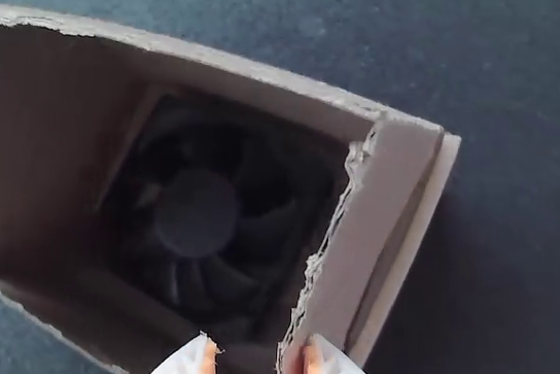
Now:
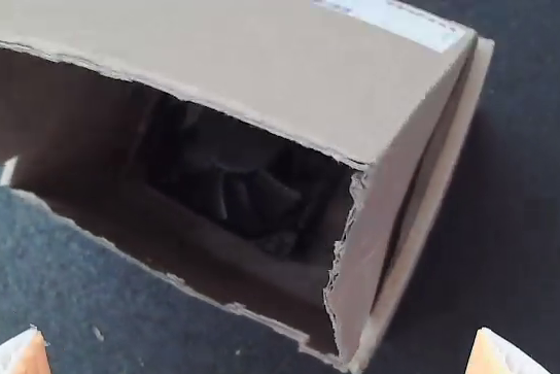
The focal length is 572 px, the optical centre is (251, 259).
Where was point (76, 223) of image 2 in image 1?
[25, 308]
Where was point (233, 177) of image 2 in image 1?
[186, 260]
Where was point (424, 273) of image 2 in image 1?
[382, 357]
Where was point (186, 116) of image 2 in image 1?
[141, 194]
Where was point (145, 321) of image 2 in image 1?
out of view
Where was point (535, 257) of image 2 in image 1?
[499, 338]
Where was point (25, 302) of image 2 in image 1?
out of view
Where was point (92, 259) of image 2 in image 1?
[48, 332]
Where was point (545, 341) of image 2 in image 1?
out of view
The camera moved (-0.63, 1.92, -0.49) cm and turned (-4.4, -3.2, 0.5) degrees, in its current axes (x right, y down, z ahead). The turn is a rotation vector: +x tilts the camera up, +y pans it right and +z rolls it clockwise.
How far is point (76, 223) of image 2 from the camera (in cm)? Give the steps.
Match in image 1: (25, 308)
Lens distortion: too large to triangulate
Estimated depth: about 22.3 cm
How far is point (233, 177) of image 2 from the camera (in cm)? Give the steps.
Match in image 1: (186, 260)
Lens distortion: small
Corrected for the turn = (186, 260) rotated by (4.4, 3.2, -0.5) degrees = (218, 217)
Shift in y = 217 - 177 = 40 px
Pixels from centre = 217 - 259 = -42 px
Depth = (focal length * move down - pixels from centre * move ahead) / shift = (572 * 1.92 - (-42) * (-0.49)) / 40 = (1098.24 - 20.58) / 40 = 1077.66 / 40 = 26.9 cm
